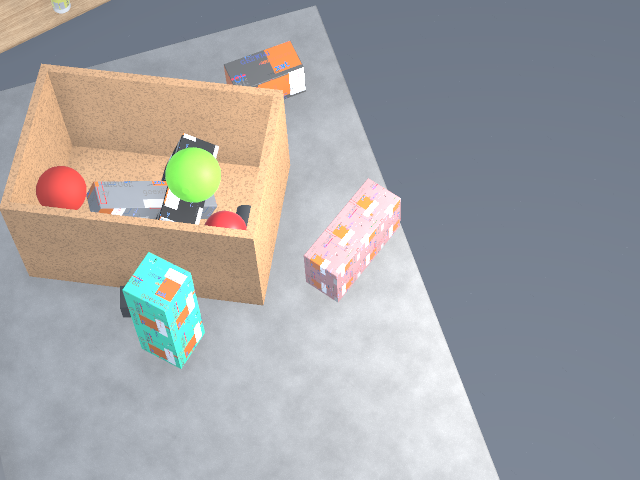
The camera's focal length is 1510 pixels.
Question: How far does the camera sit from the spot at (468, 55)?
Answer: Approximately 3.64 m.

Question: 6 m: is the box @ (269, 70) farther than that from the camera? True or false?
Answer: false

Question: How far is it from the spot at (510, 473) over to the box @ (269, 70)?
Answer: It's about 1.11 m.

